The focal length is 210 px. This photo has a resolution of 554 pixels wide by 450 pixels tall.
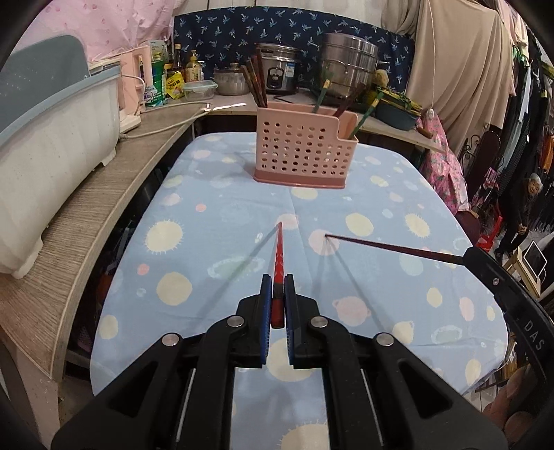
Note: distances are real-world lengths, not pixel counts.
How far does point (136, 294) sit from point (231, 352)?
231 millimetres

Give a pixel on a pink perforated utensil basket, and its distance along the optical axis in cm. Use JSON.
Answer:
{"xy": [305, 152], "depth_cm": 35.9}

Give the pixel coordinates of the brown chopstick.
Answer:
(391,248)

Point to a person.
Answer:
[523, 211]

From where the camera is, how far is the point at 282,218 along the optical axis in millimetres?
339

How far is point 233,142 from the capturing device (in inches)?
20.76

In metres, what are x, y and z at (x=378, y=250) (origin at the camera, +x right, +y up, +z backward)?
(0.160, -0.041, -0.308)

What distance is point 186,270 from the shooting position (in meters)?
0.26

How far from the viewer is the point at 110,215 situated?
222 millimetres

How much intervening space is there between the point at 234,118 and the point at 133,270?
624 mm

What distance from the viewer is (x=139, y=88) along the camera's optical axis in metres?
0.47

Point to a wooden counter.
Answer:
(90, 208)

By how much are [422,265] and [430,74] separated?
4.224 feet

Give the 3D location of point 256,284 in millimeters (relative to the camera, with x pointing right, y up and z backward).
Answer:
(-26, -74, -254)

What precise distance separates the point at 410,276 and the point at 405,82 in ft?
4.12

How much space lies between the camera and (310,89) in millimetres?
1080

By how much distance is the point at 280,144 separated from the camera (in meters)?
0.35

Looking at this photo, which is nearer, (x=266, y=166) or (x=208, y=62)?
(x=266, y=166)

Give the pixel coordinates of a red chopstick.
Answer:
[278,260]

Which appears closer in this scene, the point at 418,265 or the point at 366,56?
the point at 418,265

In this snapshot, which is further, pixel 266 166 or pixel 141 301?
pixel 266 166

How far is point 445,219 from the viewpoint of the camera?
1.258 feet
